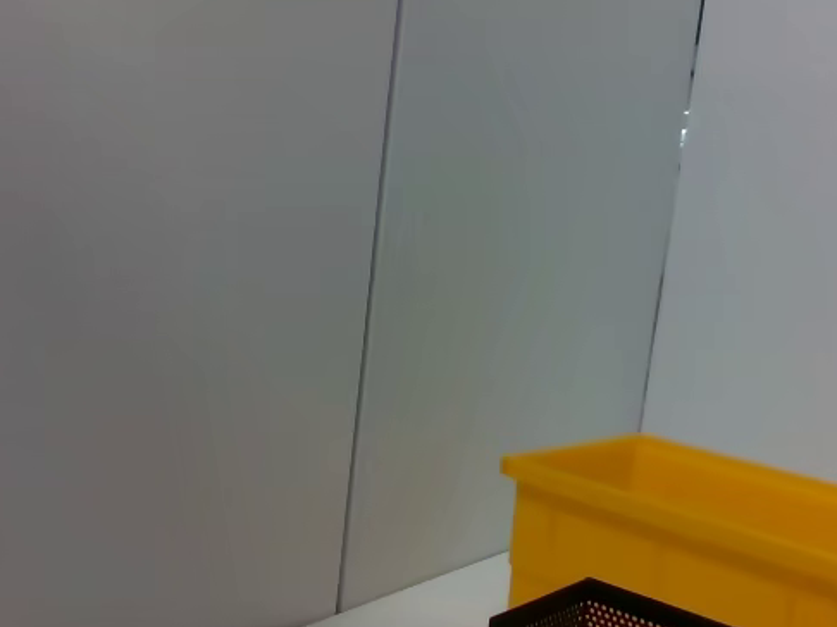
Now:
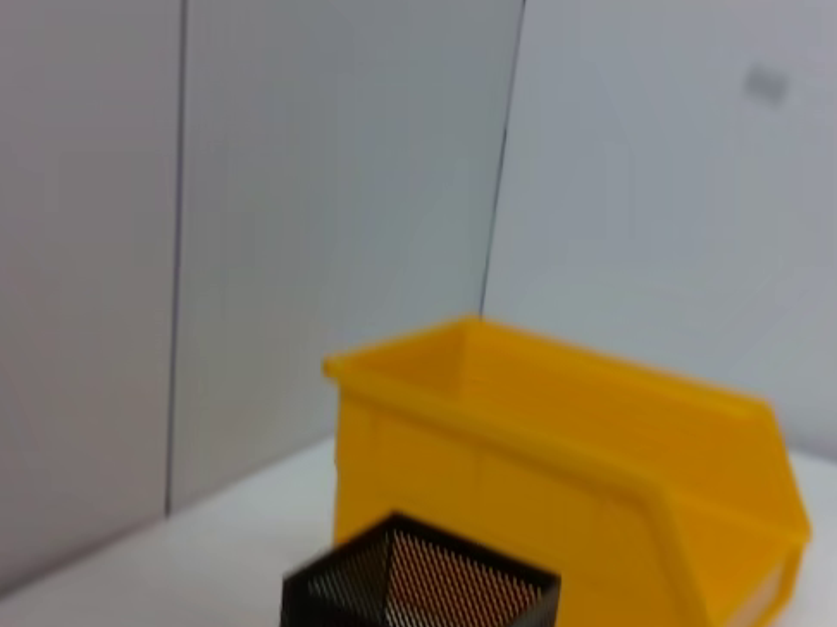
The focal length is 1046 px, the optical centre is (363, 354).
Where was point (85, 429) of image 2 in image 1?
[274, 514]
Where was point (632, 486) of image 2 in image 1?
[826, 572]
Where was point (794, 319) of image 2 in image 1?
out of view
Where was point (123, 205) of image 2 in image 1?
[321, 307]
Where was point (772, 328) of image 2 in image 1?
out of view
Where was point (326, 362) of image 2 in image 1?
[504, 460]
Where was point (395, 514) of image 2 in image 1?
[590, 580]
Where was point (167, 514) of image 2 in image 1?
[339, 611]
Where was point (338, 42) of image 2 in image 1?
[511, 177]
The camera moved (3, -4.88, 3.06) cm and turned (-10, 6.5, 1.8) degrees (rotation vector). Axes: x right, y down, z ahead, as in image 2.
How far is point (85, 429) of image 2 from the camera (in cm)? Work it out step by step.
Match in image 1: (274, 514)
Lens distortion: small
Without the rotation = (274, 514) rotated by (10, -6.5, -1.8) degrees = (157, 336)
Shift in y = 336 - 429 = -93 px
Pixels from centre = 336 - 354 = -18 px
Depth = (focal length * move down - pixels from centre * move ahead) / shift = (1046 * (-4.88) - (-18) * 3.06) / (-93) = (-5104.48 - (-55.08)) / (-93) = -5049.4 / (-93) = 54.3 cm
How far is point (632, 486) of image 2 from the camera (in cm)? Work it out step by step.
Match in image 1: (826, 572)
Lens distortion: small
Without the rotation = (826, 572) rotated by (10, -6.5, -1.8) degrees = (686, 369)
Shift in y = 369 - 486 = -117 px
Pixels from centre = 369 - 354 = 15 px
Depth = (focal length * move down - pixels from centre * move ahead) / shift = (1046 * (-4.88) - 15 * 3.06) / (-117) = (-5104.48 - 45.9) / (-117) = -5150.38 / (-117) = 44.0 cm
